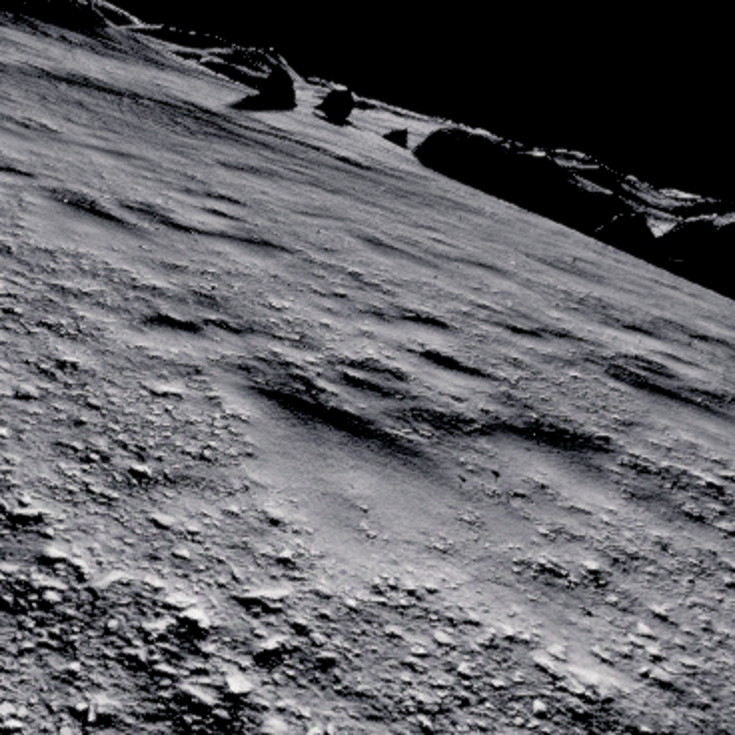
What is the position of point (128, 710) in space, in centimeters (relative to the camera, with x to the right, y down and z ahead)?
(-67, 96, 159)

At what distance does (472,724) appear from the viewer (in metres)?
2.00

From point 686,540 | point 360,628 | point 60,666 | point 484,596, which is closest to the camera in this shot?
point 60,666

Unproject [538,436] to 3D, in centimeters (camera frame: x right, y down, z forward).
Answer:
(115, 51, 459)

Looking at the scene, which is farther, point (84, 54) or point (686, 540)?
point (84, 54)

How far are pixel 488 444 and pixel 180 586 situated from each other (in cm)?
255

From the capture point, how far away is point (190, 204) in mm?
8184

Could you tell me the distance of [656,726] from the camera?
90.8 inches

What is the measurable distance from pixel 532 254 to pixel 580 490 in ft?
30.3

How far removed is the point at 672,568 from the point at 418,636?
1.81 metres

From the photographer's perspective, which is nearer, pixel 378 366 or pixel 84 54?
pixel 378 366

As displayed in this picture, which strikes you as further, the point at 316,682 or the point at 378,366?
the point at 378,366

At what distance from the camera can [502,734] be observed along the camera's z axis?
201 centimetres

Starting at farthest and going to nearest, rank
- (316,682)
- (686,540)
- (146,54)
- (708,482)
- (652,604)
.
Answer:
(146,54) → (708,482) → (686,540) → (652,604) → (316,682)

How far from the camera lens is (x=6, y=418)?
2.70 metres

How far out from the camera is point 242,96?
26.0 metres

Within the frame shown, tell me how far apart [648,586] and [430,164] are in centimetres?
2691

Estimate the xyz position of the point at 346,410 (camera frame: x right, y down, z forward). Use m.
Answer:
(-0.15, 0.29, 4.01)

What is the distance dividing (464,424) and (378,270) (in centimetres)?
379

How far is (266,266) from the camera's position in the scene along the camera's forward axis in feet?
21.6

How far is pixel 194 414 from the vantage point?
130 inches

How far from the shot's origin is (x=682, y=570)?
11.5 feet

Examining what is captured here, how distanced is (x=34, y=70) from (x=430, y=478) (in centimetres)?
1794
